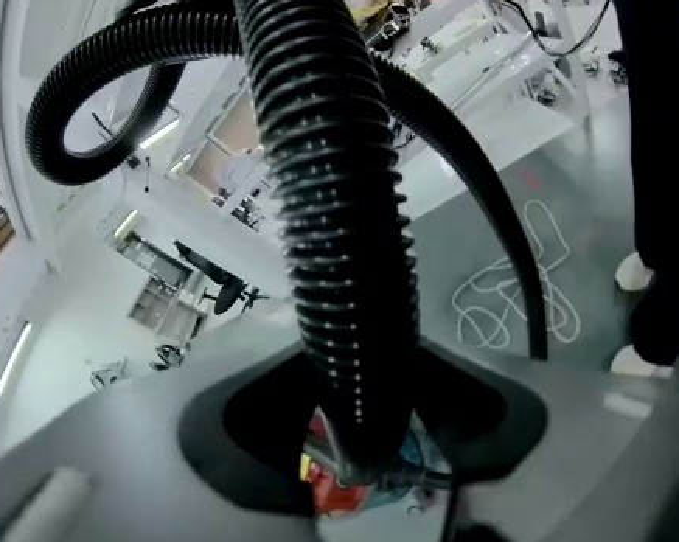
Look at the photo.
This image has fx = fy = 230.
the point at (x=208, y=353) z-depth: 251.4cm
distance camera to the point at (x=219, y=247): 139.1cm
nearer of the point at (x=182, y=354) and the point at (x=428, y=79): the point at (x=428, y=79)
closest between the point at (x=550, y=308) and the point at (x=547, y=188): the point at (x=550, y=308)
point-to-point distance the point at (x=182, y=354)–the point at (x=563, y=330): 418.7cm
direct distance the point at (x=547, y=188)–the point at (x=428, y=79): 101.2cm
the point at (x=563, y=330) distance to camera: 53.8cm
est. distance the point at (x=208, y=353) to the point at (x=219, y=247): 171.9cm
